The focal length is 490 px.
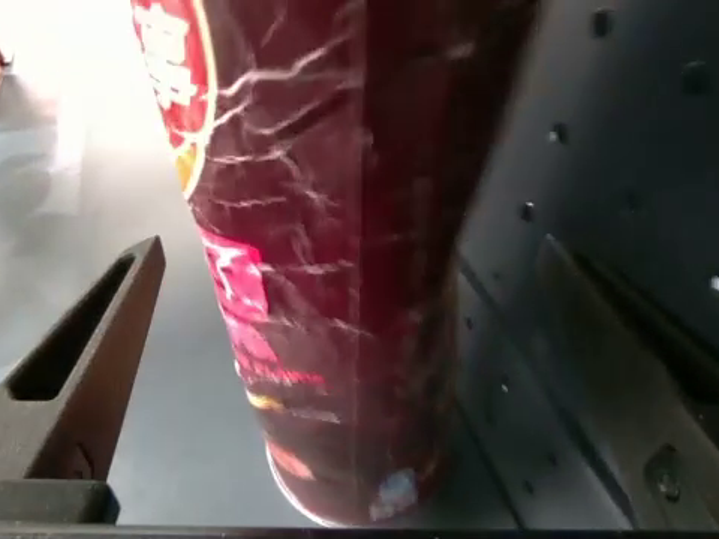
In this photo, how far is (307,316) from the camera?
104 millimetres

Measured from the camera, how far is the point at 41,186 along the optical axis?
12.33 inches

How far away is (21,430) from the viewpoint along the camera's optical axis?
6.7 cm

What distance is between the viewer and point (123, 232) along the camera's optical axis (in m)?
0.285

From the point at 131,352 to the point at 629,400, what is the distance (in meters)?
0.096

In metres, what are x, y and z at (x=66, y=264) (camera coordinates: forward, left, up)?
(0.270, 0.171, 0.003)

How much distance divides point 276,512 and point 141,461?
6.1 centimetres

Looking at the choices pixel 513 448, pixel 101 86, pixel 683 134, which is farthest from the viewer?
pixel 101 86

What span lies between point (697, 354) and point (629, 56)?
57 millimetres

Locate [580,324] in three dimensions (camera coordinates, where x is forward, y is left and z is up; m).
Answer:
(0.107, -0.047, -0.012)

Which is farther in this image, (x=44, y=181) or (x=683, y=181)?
(x=44, y=181)

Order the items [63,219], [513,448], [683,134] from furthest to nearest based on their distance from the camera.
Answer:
[63,219] > [513,448] > [683,134]

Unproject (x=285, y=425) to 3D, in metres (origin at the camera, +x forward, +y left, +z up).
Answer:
(0.134, 0.021, -0.043)

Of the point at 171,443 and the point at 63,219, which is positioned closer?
the point at 171,443

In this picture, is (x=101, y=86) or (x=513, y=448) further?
(x=101, y=86)

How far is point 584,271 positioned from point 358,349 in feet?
0.172

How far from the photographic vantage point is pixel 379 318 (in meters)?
0.106

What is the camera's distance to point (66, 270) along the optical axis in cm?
26.7

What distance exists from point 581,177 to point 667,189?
0.073ft

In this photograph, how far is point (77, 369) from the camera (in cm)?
7.7

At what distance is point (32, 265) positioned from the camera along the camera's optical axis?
26.8 cm

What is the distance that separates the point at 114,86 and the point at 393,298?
1.318 ft

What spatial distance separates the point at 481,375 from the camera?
0.602ft
